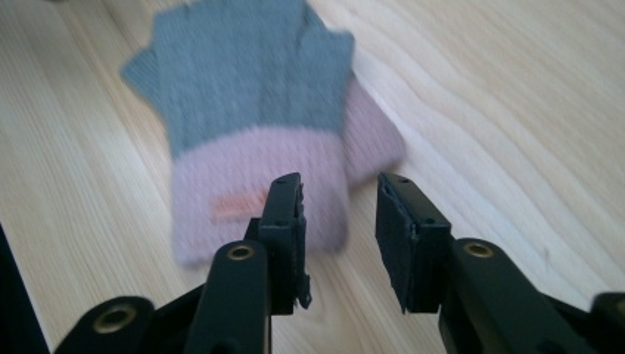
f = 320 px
the spot at [258, 112] distance to camera (centimeters) ... 16.5
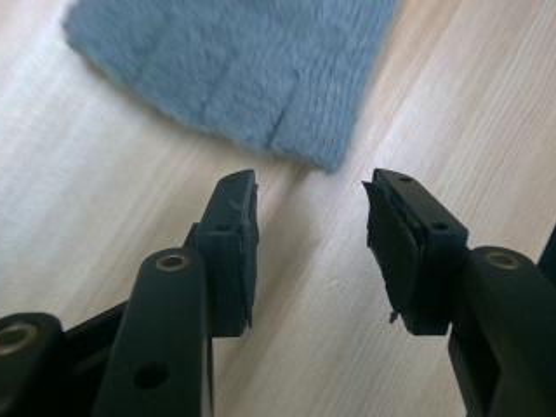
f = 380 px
the spot at [134, 197] distance to camera (centimeters) ... 12.5
